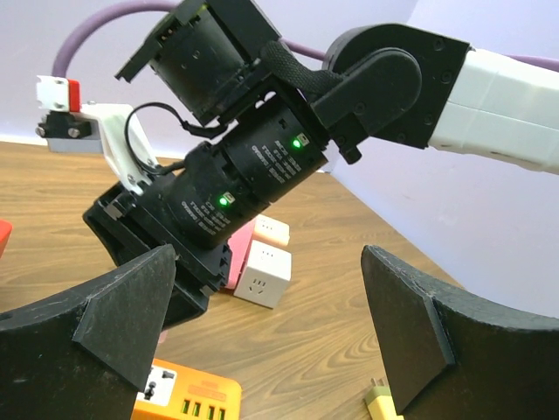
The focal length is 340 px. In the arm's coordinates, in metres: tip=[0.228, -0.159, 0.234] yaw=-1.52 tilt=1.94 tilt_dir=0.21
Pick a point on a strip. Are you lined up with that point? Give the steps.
Strip: at (188, 398)
Spot straight below the gripper: below the picture
Error right in the picture ~ 0.002 m
Error up in the picture ~ 0.055 m
Picture right, in the arm's axes = (cos(yaw), sin(yaw)) = (cos(-1.52), sin(-1.52)) = (0.051, -0.999)
Picture up, in the arm's axes = (-sin(yaw), cos(yaw)) = (0.999, 0.051)
Move = error right * picture right + error up * picture up = 0.002 * (0.051, -0.999) + 0.055 * (0.999, 0.051) = (0.055, 0.001) m
Target = tip + move = (0.228, -0.159) + (0.055, 0.001) = (0.283, -0.158) m
Distance to move = sqrt(0.055**2 + 0.001**2) = 0.055 m
Lined up (within 0.02 m)? 0.055 >= 0.02, so no
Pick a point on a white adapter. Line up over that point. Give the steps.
White adapter: at (262, 273)
Spot straight below the gripper: below the picture
Error right in the picture ~ 0.052 m
Error up in the picture ~ 0.223 m
Picture right, in the arm's axes = (cos(yaw), sin(yaw)) = (cos(-1.52), sin(-1.52)) = (0.051, -0.999)
Picture up, in the arm's axes = (-sin(yaw), cos(yaw)) = (0.999, 0.051)
Move = error right * picture right + error up * picture up = 0.052 * (0.051, -0.999) + 0.223 * (0.999, 0.051) = (0.225, -0.041) m
Target = tip + move = (0.228, -0.159) + (0.225, -0.041) = (0.453, -0.200) m
Distance to move = sqrt(0.225**2 + (-0.041)**2) = 0.229 m
Lined up already (within 0.02 m)? 0.229 >= 0.02, so no
